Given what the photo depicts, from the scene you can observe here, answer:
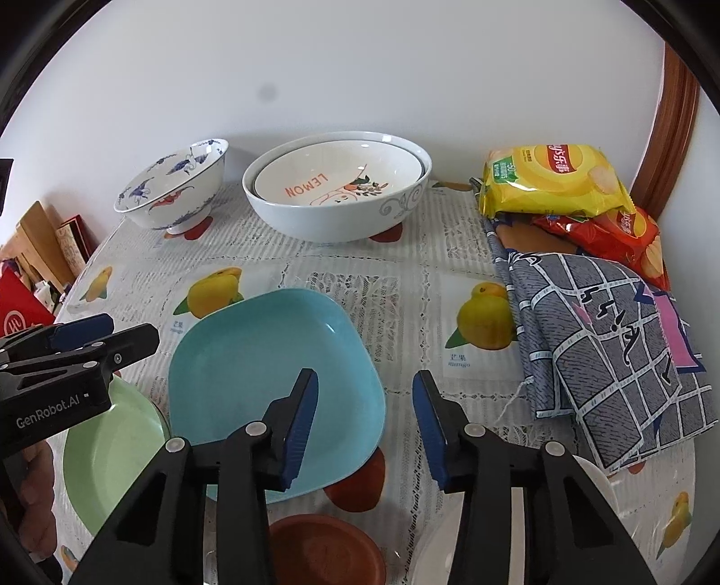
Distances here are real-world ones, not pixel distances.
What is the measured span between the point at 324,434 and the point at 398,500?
0.06 meters

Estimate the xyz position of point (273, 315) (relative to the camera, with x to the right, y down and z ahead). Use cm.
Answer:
(-7.1, 0.7, 20.6)

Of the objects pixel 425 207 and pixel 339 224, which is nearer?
pixel 339 224

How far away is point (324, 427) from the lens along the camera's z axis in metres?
0.17

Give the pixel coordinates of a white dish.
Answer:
(594, 477)

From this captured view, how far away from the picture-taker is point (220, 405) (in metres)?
0.17

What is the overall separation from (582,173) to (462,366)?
24.5 cm

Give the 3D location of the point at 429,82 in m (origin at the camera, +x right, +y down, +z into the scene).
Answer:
(0.084, -0.292, 0.265)

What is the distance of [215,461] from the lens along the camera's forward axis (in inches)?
2.54

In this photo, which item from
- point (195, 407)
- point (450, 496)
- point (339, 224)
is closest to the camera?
point (450, 496)

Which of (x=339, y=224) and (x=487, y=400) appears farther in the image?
(x=339, y=224)

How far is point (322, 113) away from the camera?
0.31 metres

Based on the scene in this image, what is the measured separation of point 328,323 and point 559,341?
6.41 inches

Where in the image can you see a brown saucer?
[324,554]

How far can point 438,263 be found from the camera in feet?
0.85

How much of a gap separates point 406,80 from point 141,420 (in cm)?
45.8

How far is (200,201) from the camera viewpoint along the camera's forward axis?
279 millimetres

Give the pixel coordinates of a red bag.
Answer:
(18,311)

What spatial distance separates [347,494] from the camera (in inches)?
5.68

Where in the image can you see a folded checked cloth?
[608,342]

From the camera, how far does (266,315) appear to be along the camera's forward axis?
8.09 inches
